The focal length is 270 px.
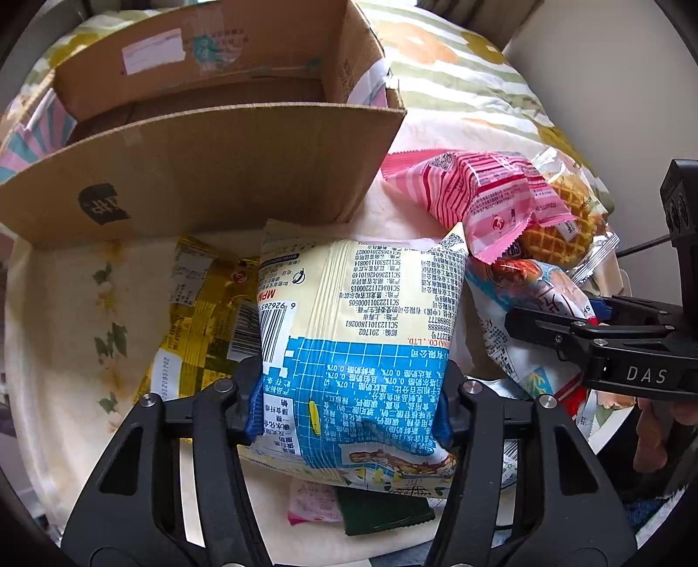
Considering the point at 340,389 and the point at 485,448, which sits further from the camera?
the point at 340,389

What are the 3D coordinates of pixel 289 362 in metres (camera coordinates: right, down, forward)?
(-0.020, 0.032, 0.083)

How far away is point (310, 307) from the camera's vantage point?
0.091 meters

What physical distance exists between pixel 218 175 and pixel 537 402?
0.490 feet

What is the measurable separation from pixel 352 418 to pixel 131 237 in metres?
0.164

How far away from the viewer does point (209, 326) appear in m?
0.135

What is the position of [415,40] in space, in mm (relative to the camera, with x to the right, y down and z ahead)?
(207, -713, 603)

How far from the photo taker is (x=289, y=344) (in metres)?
0.086

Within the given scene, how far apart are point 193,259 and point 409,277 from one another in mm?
140

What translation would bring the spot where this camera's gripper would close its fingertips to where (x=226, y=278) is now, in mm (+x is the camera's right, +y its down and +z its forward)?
(-74, -28, 20)

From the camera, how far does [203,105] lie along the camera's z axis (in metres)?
0.181

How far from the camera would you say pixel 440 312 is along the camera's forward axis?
84mm

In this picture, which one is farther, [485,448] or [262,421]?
[262,421]

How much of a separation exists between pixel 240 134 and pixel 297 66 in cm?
17.6

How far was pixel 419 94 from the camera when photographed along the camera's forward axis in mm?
515

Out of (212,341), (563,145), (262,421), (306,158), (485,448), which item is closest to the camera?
(485,448)

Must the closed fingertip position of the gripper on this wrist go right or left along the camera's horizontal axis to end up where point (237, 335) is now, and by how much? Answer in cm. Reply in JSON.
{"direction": "left", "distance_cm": 6.2}

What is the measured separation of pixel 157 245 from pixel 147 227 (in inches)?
1.33

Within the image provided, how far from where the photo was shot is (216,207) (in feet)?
0.412

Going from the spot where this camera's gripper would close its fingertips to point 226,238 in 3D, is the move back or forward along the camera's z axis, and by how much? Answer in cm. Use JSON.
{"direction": "forward", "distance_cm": 2.9}

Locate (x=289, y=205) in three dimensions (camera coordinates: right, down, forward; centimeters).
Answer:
(-3.2, -3.3, 14.0)

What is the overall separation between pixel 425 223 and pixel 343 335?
0.133 metres

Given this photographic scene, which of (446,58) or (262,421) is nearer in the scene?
(262,421)

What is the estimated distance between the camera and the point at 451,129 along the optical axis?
23.3 centimetres

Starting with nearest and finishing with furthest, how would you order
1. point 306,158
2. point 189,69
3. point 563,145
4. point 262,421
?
1. point 262,421
2. point 306,158
3. point 189,69
4. point 563,145

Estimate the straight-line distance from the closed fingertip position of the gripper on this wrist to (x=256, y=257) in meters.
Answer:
0.079

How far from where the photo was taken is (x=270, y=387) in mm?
81
